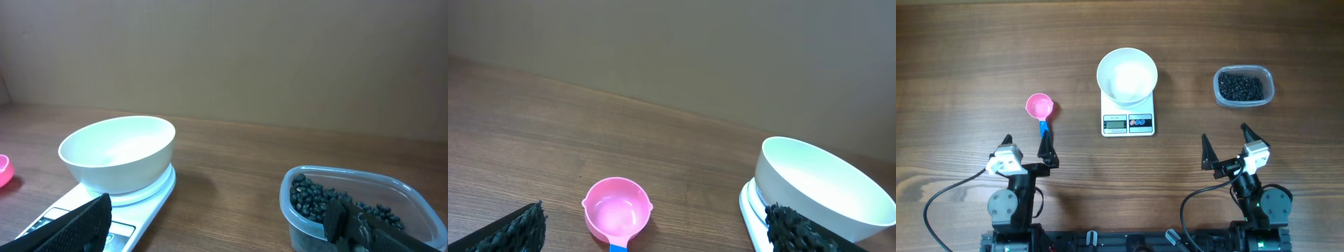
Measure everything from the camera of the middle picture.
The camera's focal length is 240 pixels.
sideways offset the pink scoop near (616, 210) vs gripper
left 6 centimeters

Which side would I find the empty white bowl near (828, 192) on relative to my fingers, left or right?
right

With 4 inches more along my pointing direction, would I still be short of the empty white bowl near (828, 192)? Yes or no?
yes

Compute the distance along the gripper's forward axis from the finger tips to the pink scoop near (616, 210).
15 centimeters

